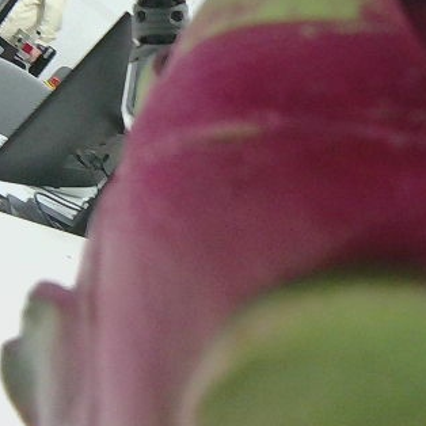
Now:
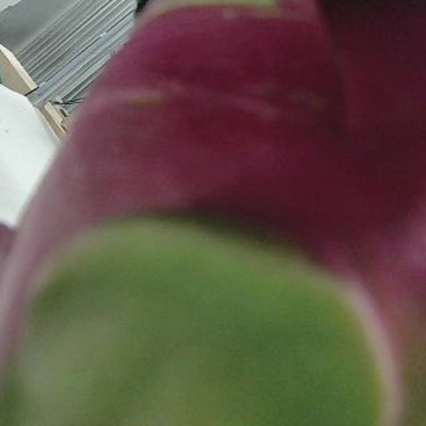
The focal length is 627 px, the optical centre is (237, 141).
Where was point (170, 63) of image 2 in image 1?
moved
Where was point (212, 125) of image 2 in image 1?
moved
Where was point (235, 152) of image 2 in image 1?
moved
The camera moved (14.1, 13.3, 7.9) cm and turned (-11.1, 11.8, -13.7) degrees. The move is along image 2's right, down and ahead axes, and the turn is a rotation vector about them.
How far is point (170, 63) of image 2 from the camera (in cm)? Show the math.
In image 1: it moved, so can't triangulate
Depth by eye ~ 7.9 cm
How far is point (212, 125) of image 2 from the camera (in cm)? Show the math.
In image 1: it moved, so can't triangulate
Depth by eye ~ 7.3 cm
